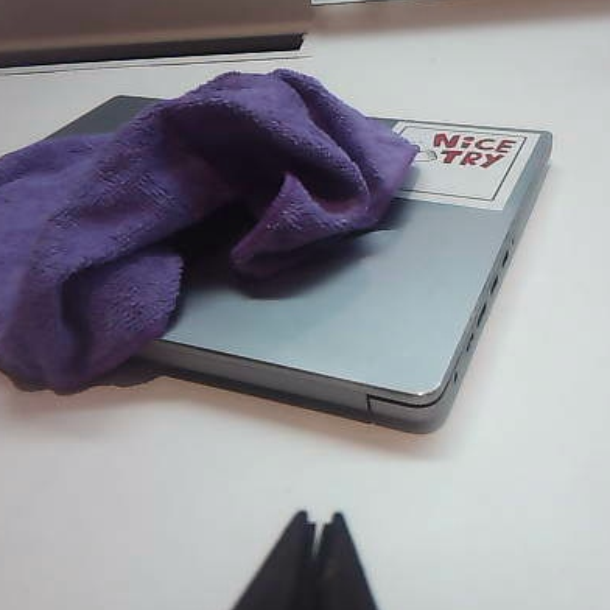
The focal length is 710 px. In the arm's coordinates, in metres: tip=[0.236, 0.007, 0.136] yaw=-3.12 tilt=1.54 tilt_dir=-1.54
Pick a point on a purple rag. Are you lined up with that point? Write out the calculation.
Purple rag: at (38, 260)
Where the gripper would land if lowered straight down: below the image
Offset right in the image ~ -0.134 m
Offset up in the image ~ 0.168 m
Image right, in the arm's axes = (cos(yaw), sin(yaw)) = (cos(-3.12), sin(-3.12)) = (-1.000, -0.022)
Image up, in the arm's axes = (-sin(yaw), cos(yaw)) = (0.022, -1.000)
Move = offset right * image right + offset up * image up = -0.134 * (-1.000, -0.022) + 0.168 * (0.022, -1.000) = (0.138, -0.165) m
Target = tip + move = (0.236, 0.007) + (0.138, -0.165) = (0.374, -0.158) m
Length of the move = sqrt(0.138**2 + (-0.165)**2) = 0.215 m
Lined up (within 0.02 m)? 0.215 >= 0.02, so no
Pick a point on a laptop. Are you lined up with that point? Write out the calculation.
Laptop: at (366, 332)
Where the gripper would land if lowered straight down: below the image
Offset right in the image ~ -0.010 m
Offset up in the image ~ 0.165 m
Image right, in the arm's axes = (cos(yaw), sin(yaw)) = (cos(-3.12), sin(-3.12)) = (-1.000, -0.022)
Image up, in the arm's axes = (-sin(yaw), cos(yaw)) = (0.022, -1.000)
Move = offset right * image right + offset up * image up = -0.010 * (-1.000, -0.022) + 0.165 * (0.022, -1.000) = (0.014, -0.165) m
Target = tip + move = (0.236, 0.007) + (0.014, -0.165) = (0.250, -0.158) m
Length of the move = sqrt(0.014**2 + (-0.165)**2) = 0.166 m
Lined up (within 0.02 m)? 0.166 >= 0.02, so no
